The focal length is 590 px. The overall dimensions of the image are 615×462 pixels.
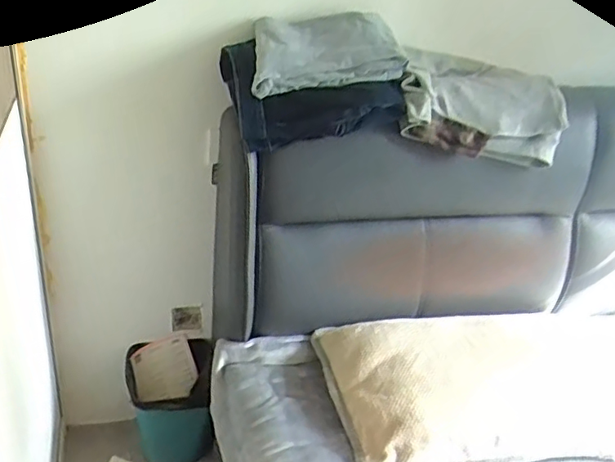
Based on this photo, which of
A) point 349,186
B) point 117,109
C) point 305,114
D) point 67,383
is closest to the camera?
point 305,114

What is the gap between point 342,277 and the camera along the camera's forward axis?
141.9 cm

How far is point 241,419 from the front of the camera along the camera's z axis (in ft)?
4.150

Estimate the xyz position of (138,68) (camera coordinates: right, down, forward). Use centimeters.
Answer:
(-41.7, -40.1, 145.6)

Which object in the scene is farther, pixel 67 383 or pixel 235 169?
pixel 67 383

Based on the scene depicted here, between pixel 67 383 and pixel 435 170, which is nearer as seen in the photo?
pixel 435 170

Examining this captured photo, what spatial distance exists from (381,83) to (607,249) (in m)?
0.829

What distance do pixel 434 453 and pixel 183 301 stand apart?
0.794 metres

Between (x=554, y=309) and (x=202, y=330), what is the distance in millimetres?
965

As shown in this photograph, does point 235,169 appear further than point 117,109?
No

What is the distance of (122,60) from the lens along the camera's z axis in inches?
57.30

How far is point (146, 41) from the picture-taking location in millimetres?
1414

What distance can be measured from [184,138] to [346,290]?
561 millimetres

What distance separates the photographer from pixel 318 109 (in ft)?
3.929

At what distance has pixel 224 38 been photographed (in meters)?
1.337

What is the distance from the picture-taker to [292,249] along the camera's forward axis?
4.429 feet

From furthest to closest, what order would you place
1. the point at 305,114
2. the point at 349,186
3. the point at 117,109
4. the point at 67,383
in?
the point at 67,383
the point at 117,109
the point at 349,186
the point at 305,114

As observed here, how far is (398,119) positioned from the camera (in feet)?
4.100

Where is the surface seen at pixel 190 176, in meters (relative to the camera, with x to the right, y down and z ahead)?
(-0.304, -0.142, 1.532)

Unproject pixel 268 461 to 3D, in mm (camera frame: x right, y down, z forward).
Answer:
(-77, 452, 1143)

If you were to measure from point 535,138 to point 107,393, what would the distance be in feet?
4.434

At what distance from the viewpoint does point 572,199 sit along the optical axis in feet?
5.004

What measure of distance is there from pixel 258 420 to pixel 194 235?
56.3 cm
